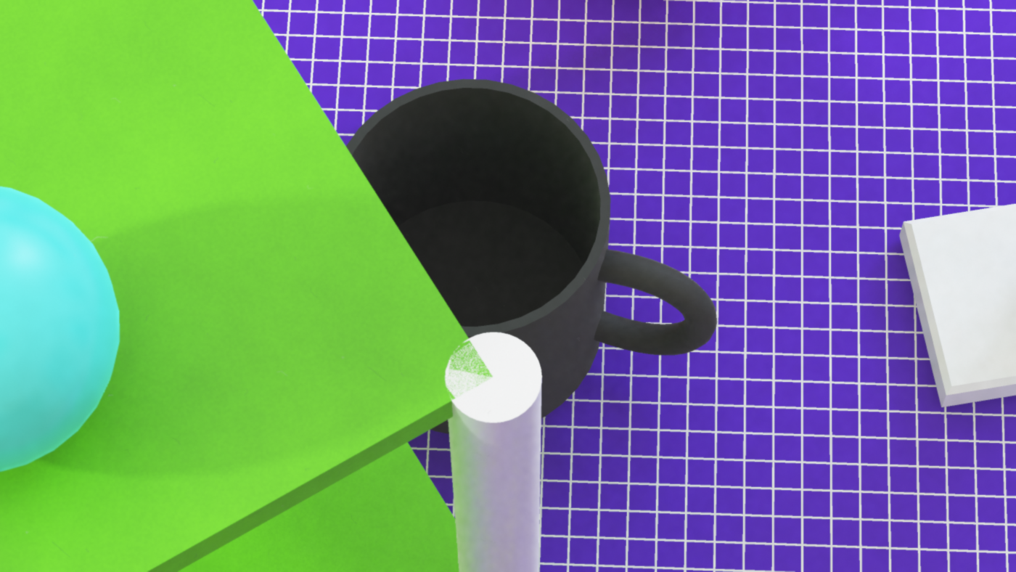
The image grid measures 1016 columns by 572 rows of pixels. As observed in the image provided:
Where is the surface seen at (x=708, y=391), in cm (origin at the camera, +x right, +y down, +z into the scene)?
(6.5, 3.4, 91.6)

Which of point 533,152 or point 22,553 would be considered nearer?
point 22,553

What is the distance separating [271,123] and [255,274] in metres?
0.035

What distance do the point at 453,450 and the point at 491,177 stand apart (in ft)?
1.039

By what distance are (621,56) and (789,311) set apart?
107mm

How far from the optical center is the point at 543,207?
926mm

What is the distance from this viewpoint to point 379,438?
57.8cm

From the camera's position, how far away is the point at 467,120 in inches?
34.74

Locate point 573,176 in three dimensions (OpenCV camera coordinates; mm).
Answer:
(20, -34, 881)

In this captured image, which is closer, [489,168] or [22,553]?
[22,553]

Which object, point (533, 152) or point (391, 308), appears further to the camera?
point (533, 152)

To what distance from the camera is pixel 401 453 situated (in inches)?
29.03

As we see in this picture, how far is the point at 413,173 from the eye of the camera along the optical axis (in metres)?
0.906

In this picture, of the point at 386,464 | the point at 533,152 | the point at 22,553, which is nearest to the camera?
the point at 22,553

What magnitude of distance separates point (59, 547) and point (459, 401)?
0.281 ft

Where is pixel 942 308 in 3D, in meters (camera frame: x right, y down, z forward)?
(0.139, 0.007, 0.910)

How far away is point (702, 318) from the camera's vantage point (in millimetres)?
861

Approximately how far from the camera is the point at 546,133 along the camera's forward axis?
2.866ft

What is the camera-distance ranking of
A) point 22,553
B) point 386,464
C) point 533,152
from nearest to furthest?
point 22,553 < point 386,464 < point 533,152

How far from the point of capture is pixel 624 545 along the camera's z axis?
0.896m

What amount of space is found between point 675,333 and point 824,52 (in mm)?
134

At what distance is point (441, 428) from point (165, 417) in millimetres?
331

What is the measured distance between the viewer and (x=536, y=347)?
85.2 cm
